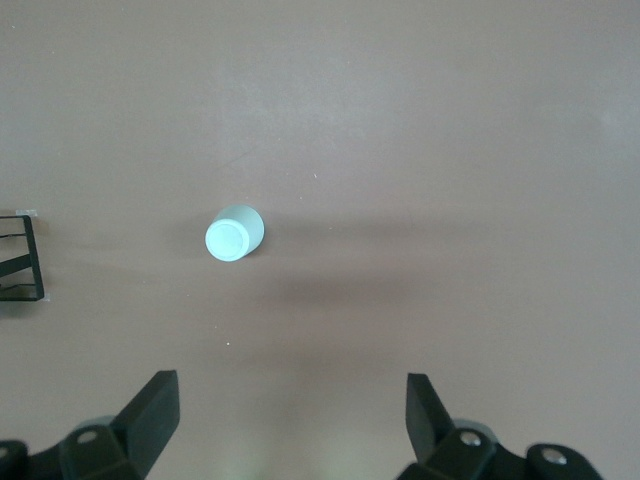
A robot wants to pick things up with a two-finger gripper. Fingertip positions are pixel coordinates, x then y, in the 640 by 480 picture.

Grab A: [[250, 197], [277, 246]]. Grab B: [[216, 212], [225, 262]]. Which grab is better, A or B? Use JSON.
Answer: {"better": "B", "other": "misses"}

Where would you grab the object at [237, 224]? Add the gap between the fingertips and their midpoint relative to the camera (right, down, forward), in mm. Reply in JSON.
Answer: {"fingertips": [[214, 212], [255, 256]], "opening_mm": 80, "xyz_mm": [-117, -9, 519]}

